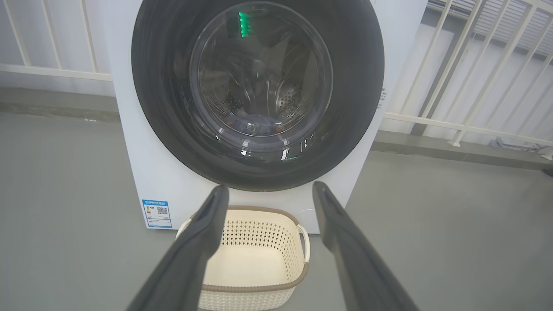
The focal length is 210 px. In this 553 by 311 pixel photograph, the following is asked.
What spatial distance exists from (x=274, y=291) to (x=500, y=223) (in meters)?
1.08

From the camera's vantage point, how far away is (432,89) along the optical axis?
1355 mm

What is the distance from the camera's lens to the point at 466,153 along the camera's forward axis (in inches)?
52.04

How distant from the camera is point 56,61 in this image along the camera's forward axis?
0.91 metres

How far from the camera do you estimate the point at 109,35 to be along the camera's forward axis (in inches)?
13.81

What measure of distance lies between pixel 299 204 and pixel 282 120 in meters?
0.25

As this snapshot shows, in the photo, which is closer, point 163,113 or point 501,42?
point 163,113

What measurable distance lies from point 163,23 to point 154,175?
0.33m

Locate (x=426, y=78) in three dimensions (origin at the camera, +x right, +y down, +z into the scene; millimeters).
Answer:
(957, -470, 1331)

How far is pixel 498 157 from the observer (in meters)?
1.34

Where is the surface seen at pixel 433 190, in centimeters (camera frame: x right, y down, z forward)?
(76.3, 18.8, 102.0)

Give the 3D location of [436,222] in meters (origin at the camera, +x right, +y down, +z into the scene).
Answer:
(0.631, 0.280, 0.822)

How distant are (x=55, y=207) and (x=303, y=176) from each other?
0.73 metres

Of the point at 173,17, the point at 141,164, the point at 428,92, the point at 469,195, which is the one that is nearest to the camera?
the point at 173,17

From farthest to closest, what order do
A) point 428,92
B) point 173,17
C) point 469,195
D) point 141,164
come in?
point 428,92
point 469,195
point 141,164
point 173,17

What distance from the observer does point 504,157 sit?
4.437ft

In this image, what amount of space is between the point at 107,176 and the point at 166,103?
0.55m

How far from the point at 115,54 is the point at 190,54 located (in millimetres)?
131

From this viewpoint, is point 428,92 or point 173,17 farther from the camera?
point 428,92

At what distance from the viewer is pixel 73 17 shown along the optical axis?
83.2cm

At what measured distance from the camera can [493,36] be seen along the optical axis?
1154 millimetres

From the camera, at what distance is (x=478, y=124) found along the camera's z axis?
1415mm
